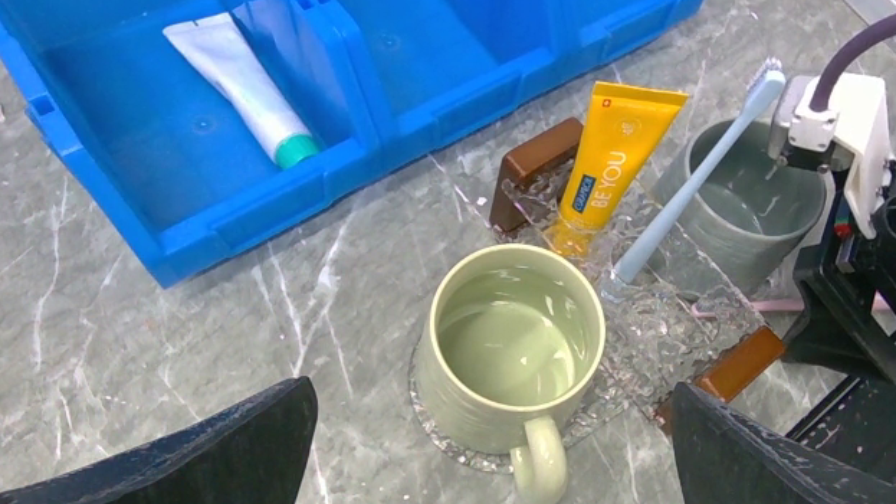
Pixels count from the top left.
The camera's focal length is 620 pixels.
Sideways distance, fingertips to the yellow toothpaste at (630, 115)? Compared with the fingertips, the yellow toothpaste sits off to the side by 60 millimetres to the right.
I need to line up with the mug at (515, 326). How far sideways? The horizontal offset in the image from the tool tip to the mug at (515, 326) is 4 millimetres to the right.
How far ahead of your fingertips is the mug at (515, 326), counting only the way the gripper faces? Moving straight along its axis, the tool tip reaches the level of the mug at (515, 326) after 169 millimetres.
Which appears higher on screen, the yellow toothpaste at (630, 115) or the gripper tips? The yellow toothpaste at (630, 115) is higher in the 2D image.
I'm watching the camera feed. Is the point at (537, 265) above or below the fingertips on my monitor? The point at (537, 265) appears above the fingertips in the shot.
